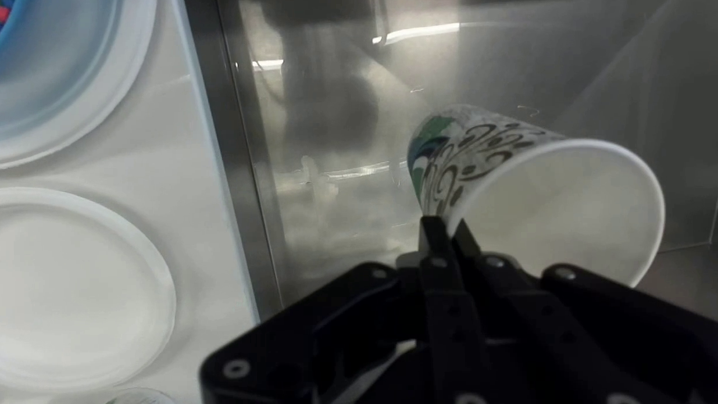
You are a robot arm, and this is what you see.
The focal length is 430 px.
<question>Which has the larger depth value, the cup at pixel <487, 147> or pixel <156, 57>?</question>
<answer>Pixel <156, 57>.</answer>
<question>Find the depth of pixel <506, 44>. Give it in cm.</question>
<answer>43.7 cm.</answer>
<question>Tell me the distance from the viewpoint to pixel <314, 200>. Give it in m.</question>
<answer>0.472 m.</answer>
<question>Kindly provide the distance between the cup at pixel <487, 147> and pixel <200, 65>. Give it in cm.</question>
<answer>17.9 cm.</answer>
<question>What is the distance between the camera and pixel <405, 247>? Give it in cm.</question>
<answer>51.0 cm.</answer>
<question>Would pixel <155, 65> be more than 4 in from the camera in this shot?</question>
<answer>Yes.</answer>
